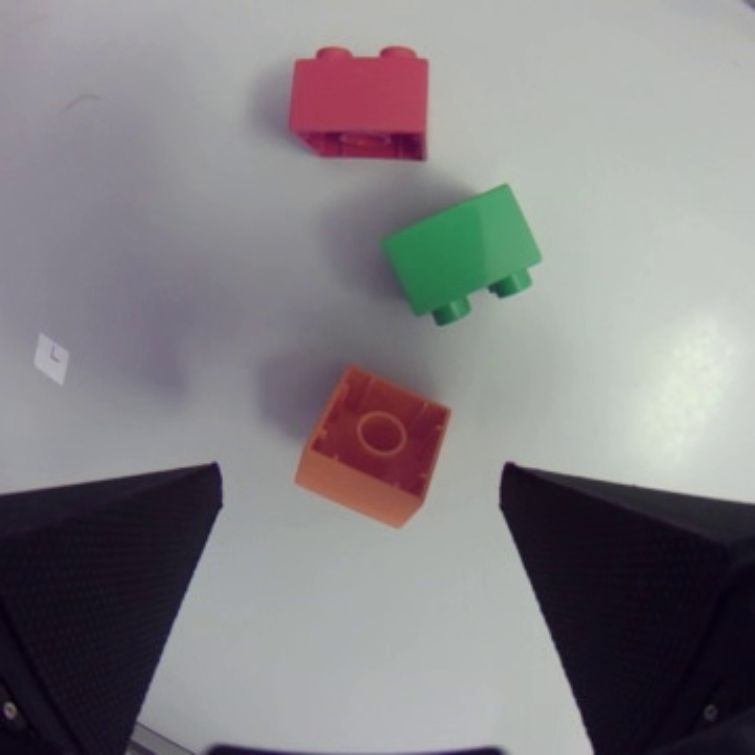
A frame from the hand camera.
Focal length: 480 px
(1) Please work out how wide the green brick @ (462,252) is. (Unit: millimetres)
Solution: Approx. 18 mm.
